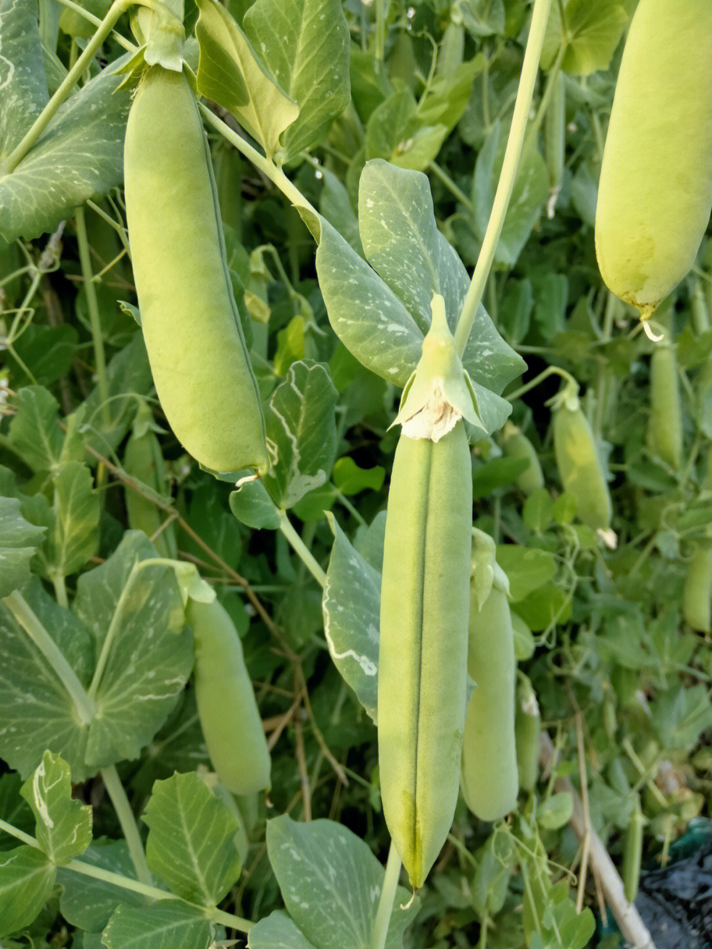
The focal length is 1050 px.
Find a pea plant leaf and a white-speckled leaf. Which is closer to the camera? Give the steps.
Pea plant leaf: pixel (406, 289), depth ≈ 18.3 cm
White-speckled leaf: pixel (134, 648), depth ≈ 23.6 cm
Depths: 18.3 < 23.6
Closer: pea plant leaf
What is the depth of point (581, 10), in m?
0.275
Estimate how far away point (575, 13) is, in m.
0.275
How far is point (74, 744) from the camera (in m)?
0.232
